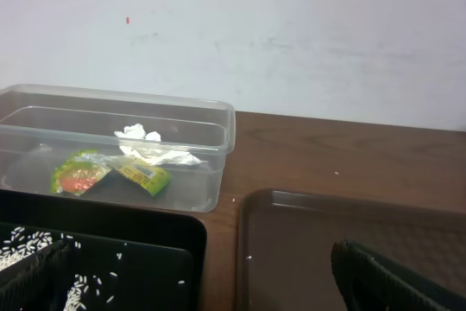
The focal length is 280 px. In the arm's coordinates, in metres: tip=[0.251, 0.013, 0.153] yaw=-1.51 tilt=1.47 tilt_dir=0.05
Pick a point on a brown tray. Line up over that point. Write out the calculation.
Brown tray: pixel (294, 224)
Where the gripper would land: below the picture
Offset right in the picture ≈ 0.127 m
Offset up in the picture ≈ 0.179 m
Picture right, in the arm's axes = (cos(yaw), sin(yaw)) = (cos(-1.51), sin(-1.51)) = (0.061, -0.998)
Picture up, in the arm's axes = (-sin(yaw), cos(yaw)) = (0.998, 0.061)
Move = offset right × picture right + offset up × picture up = 0.127 × (0.061, -0.998) + 0.179 × (0.998, 0.061) = (0.186, -0.116) m
Target = tip + move = (0.251, 0.013) + (0.186, -0.116) = (0.437, -0.103) m
Length of the move = √(0.186² + (-0.116)²) = 0.219 m
Lined up before the move (within 0.02 m)? 0.219 ≥ 0.02, so no
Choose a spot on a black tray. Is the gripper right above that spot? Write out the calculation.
Black tray: pixel (158, 238)
Where the gripper would land: below the picture
Offset right in the picture ≈ -0.031 m
Offset up in the picture ≈ 0.139 m
Picture right, in the arm's axes = (cos(yaw), sin(yaw)) = (cos(-1.51), sin(-1.51)) = (0.061, -0.998)
Picture up, in the arm's axes = (-sin(yaw), cos(yaw)) = (0.998, 0.061)
Move = offset right × picture right + offset up × picture up = -0.031 × (0.061, -0.998) + 0.139 × (0.998, 0.061) = (0.137, 0.039) m
Target = tip + move = (0.251, 0.013) + (0.137, 0.039) = (0.388, 0.052) m
Length of the move = √(0.137² + 0.039²) = 0.142 m
Lined up (within 0.02 m)? 0.142 ≥ 0.02, so no
